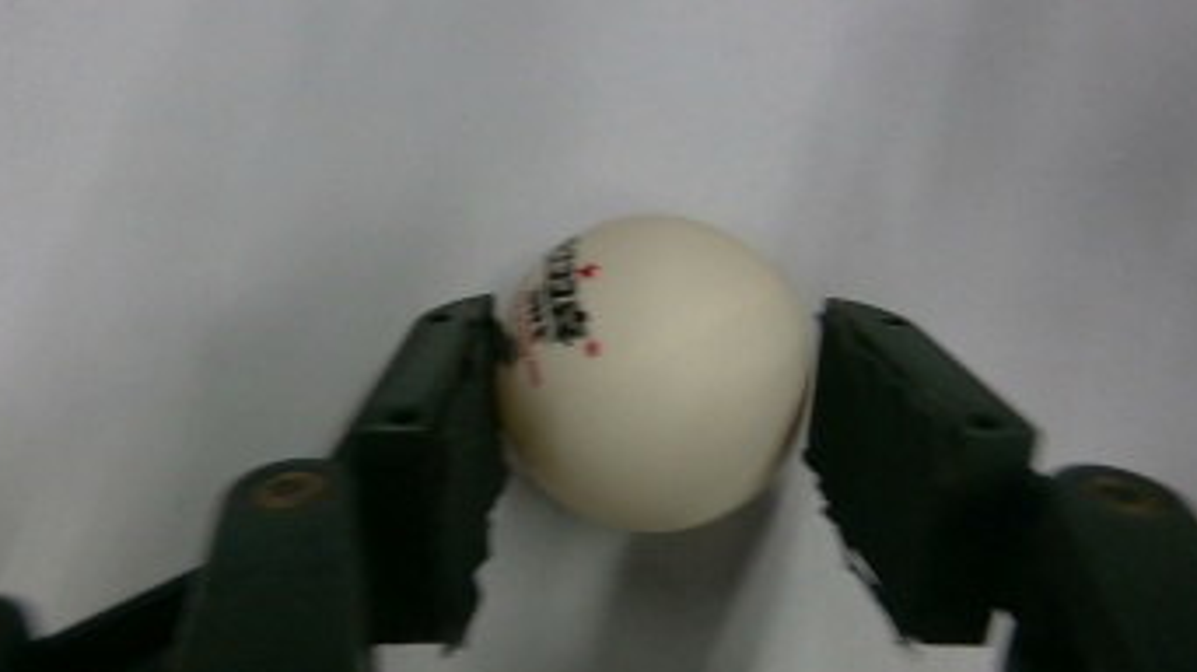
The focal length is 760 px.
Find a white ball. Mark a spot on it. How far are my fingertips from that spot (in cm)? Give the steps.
Where the fingertips would meet: at (652, 383), depth ≈ 11.4 cm
White ball: at (656, 323), depth ≈ 8.4 cm
Forward = object depth − fingertip depth = 8.4 − 11.4 = -3.0 cm
Right of the fingertips ≈ -0.2 cm
Down from the fingertips ≈ -0.8 cm
Straight-line distance = √(forward² + right² + down²) = √((-3.0)² + (-0.2)² + (-0.8)²) = 3.1 cm
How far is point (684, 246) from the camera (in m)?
0.09
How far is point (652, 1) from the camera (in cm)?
13.3
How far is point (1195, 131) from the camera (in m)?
0.13
